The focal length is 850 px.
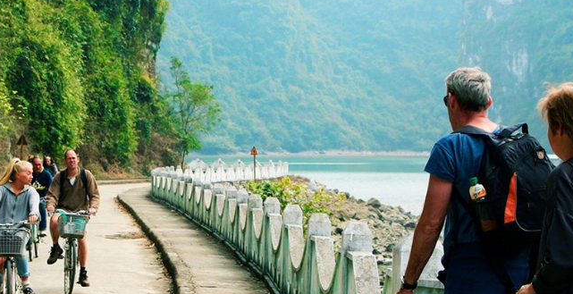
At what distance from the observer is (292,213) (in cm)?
969

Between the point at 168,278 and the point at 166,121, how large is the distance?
1987 inches

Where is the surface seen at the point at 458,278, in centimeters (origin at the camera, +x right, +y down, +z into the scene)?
(80, 61, 397)

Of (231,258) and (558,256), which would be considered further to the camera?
(231,258)

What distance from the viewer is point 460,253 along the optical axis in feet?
13.0

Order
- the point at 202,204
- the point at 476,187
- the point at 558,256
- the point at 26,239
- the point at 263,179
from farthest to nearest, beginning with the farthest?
the point at 263,179 → the point at 202,204 → the point at 26,239 → the point at 476,187 → the point at 558,256

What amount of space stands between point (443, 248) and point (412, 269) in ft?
0.70

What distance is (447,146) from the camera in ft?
13.0

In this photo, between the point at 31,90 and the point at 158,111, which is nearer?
the point at 31,90

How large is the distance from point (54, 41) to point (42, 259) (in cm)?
2540

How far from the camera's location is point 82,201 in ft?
36.4

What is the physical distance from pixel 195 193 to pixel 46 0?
2728 centimetres

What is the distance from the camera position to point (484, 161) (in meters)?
3.93

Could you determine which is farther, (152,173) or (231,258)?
(152,173)

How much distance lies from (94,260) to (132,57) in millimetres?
44533

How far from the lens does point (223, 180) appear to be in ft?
184

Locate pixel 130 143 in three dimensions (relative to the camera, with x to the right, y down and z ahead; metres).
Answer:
(-10.07, -0.23, 54.33)

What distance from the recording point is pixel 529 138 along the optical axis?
3.97 m

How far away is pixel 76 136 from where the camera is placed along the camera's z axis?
4028cm

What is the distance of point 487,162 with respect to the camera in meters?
3.92

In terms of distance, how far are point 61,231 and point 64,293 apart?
80 centimetres

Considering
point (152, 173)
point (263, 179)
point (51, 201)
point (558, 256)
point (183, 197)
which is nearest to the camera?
point (558, 256)

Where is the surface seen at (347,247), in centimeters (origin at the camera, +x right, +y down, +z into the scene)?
(44, 73, 617)
